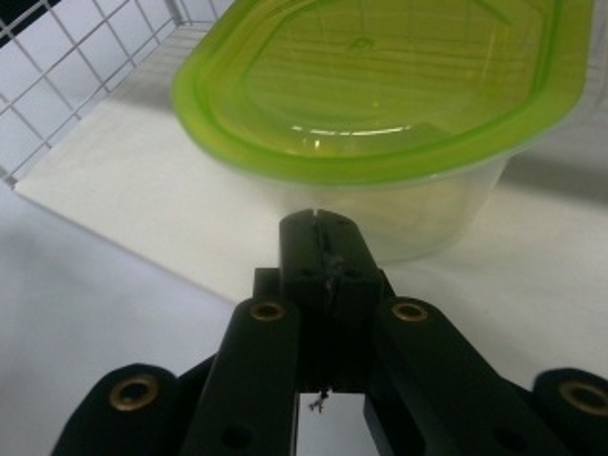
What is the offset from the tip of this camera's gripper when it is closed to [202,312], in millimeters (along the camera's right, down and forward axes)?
(-40, 27, 47)

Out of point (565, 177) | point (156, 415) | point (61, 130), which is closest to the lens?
point (156, 415)

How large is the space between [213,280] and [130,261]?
55 mm

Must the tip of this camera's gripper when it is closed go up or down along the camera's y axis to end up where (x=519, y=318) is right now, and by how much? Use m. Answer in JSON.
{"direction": "down", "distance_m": 0.020}

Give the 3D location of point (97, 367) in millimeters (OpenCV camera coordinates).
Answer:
(-80, 54, 155)

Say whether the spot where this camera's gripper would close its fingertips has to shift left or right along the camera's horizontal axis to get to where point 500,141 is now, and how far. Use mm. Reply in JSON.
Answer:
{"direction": "right", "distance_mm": 38}

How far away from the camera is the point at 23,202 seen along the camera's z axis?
0.22 m

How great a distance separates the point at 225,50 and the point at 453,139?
0.253 ft

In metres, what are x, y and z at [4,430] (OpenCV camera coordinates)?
(-0.113, 0.077, 0.147)

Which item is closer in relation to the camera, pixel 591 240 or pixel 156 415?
pixel 156 415

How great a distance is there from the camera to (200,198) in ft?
0.58

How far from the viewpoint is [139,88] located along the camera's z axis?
9.41 inches

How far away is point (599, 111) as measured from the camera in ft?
0.52

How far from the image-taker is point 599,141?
15.2cm

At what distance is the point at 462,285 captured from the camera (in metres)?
0.13

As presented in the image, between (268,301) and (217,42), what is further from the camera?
(217,42)

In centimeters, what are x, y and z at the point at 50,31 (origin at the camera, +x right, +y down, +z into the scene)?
(-22.9, -17.8, 35.3)

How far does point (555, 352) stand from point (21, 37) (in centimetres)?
46.4

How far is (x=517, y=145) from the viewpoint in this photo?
0.272 ft

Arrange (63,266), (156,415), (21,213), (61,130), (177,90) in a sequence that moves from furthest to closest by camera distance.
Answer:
(61,130) → (21,213) → (63,266) → (177,90) → (156,415)

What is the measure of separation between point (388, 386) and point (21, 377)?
159 mm

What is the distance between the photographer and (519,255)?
0.439 ft

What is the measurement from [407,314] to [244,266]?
86mm

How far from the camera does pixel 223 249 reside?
6.26 inches

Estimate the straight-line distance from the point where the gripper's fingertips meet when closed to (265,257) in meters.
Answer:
0.04

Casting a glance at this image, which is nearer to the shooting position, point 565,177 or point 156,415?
point 156,415

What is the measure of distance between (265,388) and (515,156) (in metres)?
0.14
